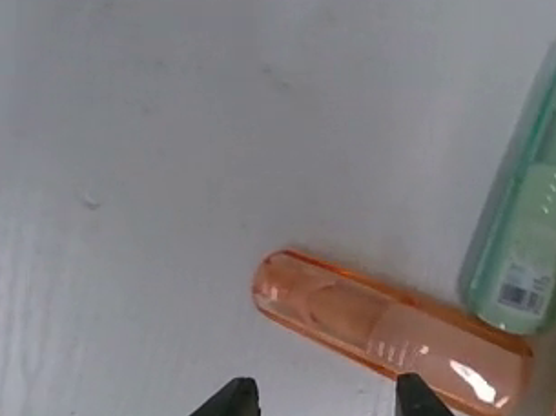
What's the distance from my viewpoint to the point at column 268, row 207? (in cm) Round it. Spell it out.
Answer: twenty-one centimetres
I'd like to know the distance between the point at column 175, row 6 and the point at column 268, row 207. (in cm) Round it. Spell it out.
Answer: six centimetres
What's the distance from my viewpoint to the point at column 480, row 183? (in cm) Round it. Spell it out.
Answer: twenty-one centimetres
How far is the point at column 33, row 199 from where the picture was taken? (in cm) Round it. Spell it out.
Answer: twenty-two centimetres
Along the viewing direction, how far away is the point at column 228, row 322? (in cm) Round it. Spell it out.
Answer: twenty-one centimetres
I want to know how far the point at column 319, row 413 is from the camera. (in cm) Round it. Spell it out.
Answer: twenty-one centimetres
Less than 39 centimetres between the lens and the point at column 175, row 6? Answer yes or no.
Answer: yes
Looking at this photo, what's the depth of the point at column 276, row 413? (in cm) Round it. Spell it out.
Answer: twenty-one centimetres
